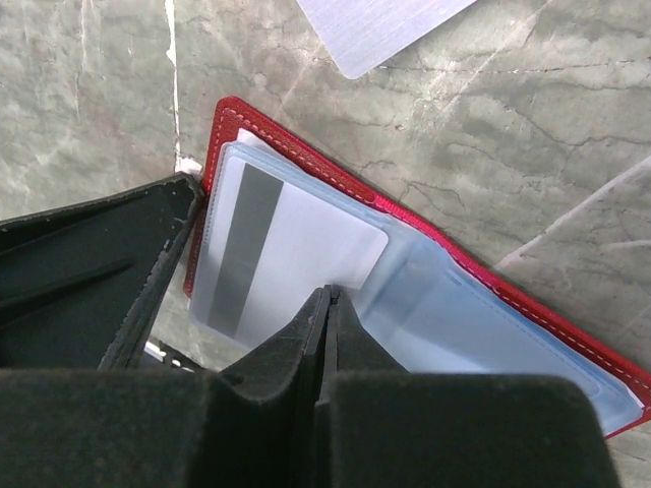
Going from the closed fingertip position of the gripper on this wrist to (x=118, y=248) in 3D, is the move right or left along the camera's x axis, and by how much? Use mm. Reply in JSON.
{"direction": "left", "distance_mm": 69}

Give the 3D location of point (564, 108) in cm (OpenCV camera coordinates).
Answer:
(5.4, -3.1, 9.6)

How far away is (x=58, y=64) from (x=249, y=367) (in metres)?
0.155

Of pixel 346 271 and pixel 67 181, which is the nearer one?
pixel 346 271

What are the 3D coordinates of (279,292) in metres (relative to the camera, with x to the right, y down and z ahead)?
(-0.017, 0.018, 0.162)

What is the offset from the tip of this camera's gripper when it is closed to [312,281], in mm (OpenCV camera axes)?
(-6, -5, 3)

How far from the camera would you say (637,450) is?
13.7 cm

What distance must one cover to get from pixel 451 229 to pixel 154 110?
4.40 inches

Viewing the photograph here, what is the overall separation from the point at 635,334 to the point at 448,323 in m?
0.052

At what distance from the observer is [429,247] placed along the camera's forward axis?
13.1 centimetres

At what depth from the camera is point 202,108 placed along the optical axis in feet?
0.486

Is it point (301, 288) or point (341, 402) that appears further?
point (301, 288)

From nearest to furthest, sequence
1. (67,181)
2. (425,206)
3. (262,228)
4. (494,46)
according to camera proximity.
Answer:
(494,46) → (425,206) → (262,228) → (67,181)

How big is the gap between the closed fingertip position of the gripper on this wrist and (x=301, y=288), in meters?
0.013

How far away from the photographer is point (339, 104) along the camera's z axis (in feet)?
0.402

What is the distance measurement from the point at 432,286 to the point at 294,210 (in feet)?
0.161

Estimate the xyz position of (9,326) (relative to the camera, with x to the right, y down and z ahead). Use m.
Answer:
(-0.092, 0.024, 0.133)

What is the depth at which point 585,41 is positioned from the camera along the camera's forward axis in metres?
0.087

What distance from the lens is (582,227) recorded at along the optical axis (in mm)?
108

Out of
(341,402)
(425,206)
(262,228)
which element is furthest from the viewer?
(262,228)

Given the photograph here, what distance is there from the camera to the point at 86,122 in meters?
0.182

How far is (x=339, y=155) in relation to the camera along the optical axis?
13.2 centimetres

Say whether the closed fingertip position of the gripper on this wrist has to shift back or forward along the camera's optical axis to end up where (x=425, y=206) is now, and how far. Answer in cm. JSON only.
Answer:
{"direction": "back", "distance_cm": 2.3}

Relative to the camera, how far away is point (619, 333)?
0.388ft

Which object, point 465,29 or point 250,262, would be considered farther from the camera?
point 250,262

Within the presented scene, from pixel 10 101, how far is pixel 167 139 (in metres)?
0.093
